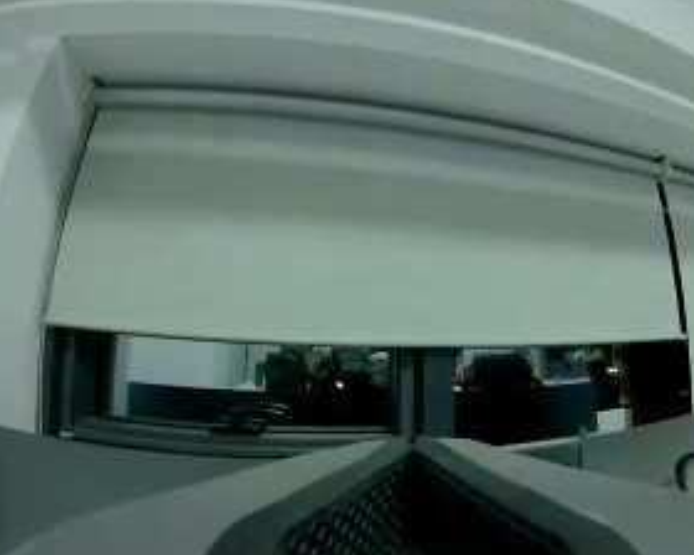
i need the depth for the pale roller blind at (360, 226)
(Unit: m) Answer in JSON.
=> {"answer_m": 0.864}
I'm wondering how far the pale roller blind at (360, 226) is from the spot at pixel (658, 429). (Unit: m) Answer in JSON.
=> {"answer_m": 0.757}
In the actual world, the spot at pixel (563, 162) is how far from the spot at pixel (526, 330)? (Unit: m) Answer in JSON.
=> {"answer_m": 0.532}
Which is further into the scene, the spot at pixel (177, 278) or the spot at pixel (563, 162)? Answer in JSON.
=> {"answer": "spot at pixel (563, 162)"}
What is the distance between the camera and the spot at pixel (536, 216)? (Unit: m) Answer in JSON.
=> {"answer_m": 0.910}
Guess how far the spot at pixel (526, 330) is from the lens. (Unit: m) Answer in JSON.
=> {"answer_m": 0.842}
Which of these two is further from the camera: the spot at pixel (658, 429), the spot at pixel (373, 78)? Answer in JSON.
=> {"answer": "spot at pixel (373, 78)"}
